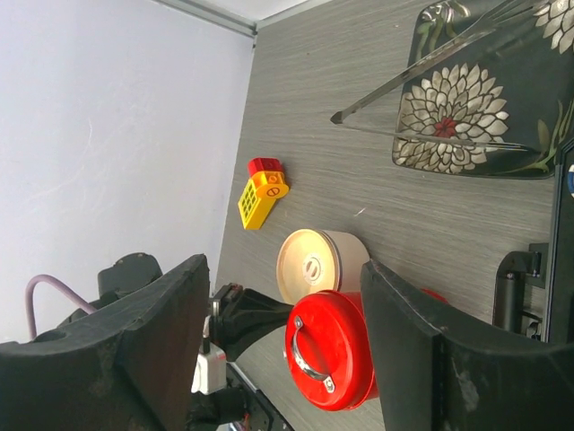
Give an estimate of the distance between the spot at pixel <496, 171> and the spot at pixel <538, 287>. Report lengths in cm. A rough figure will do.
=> 11 centimeters
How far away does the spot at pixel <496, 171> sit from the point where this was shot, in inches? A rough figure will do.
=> 15 inches
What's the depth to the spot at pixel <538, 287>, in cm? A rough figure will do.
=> 34 centimeters
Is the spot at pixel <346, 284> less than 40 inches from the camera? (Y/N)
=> Y
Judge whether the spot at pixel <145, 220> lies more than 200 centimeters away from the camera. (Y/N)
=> N
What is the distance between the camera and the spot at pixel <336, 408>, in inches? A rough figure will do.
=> 13 inches
